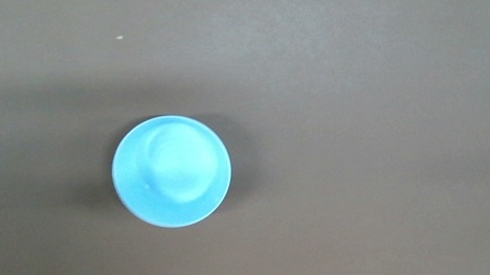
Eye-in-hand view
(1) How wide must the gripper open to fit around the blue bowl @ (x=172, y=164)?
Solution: The blue bowl @ (x=172, y=164): about 122 mm.
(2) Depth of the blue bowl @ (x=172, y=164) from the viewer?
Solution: I'd estimate 445 mm.
